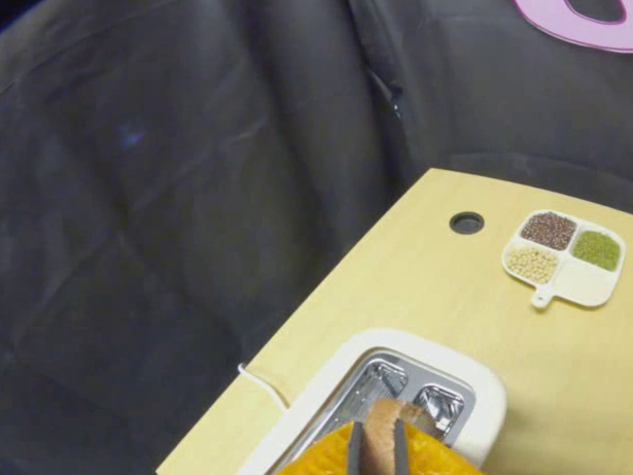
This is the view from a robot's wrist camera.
The range from the camera to pixel (x=175, y=231) is 545 mm.
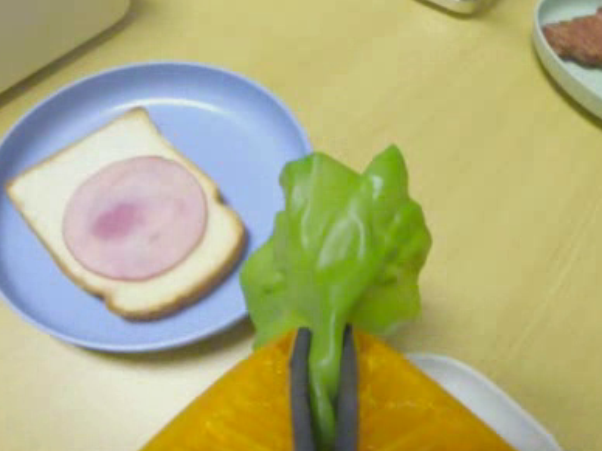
The range from the camera to pixel (x=537, y=340) is 259 mm.
